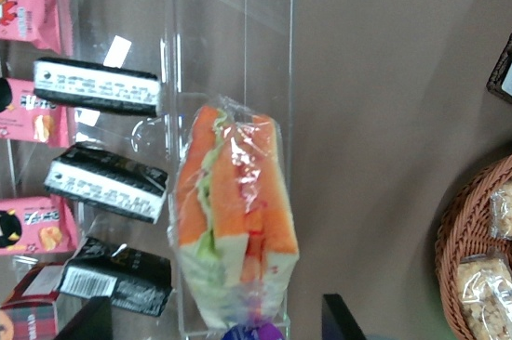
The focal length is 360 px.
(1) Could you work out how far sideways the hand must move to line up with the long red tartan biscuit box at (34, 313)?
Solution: Left 5.8 in.
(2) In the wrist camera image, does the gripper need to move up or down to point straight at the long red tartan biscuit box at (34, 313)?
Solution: Down.
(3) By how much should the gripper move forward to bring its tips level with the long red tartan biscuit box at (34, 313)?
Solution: 4.2 in.
